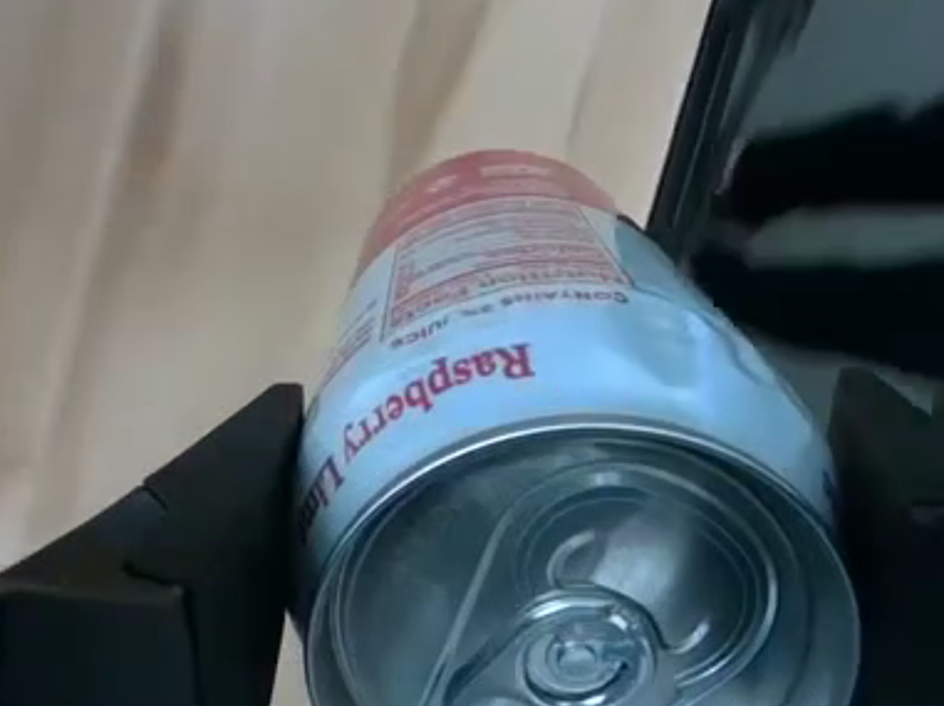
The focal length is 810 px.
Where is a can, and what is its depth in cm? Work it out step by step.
Location: (558, 479)
Endpoints: (303, 435), (823, 435)
Apparent span = 823 - 303 = 520 px
Actual span ≈ 5.2 cm
Distance from the camera = focal length × actual span / apparent span = 810 × 5.2 / 520 = 8.1 cm
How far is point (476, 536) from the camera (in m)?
0.08
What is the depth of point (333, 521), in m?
0.08
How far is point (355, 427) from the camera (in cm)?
8.2
